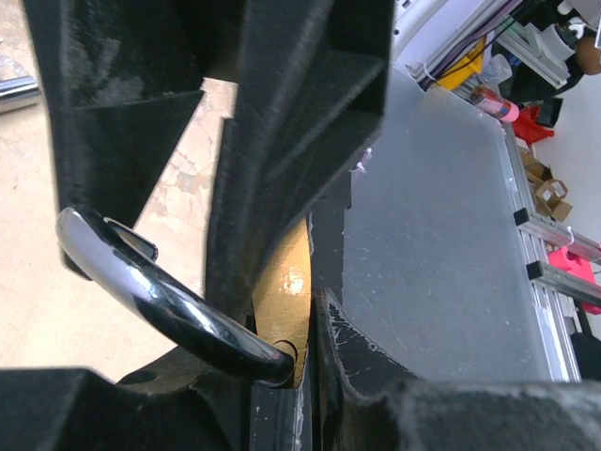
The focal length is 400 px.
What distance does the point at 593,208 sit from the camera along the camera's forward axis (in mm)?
2400

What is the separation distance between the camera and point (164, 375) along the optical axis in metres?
0.073

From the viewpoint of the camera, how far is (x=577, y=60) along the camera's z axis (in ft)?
4.149

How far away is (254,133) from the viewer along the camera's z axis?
0.082 metres

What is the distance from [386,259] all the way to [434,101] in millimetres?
422

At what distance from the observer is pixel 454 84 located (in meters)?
0.840

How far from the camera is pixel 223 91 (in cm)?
53.1

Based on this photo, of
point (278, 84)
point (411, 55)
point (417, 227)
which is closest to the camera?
point (278, 84)

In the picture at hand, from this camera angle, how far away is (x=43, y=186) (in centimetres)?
36.5

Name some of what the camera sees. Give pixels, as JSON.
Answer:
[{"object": "chrome shackle", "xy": [160, 301]}]

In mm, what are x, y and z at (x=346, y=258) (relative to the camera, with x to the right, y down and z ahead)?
(58, 42, 503)

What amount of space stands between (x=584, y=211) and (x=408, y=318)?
252.1 centimetres

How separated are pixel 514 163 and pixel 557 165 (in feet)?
7.348

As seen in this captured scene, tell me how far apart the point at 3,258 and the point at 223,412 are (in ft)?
1.083

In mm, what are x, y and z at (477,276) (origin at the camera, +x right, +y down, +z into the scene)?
(279, 81, 627)

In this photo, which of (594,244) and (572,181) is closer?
(594,244)

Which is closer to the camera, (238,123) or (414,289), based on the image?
(238,123)

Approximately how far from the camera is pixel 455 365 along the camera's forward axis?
0.521 metres
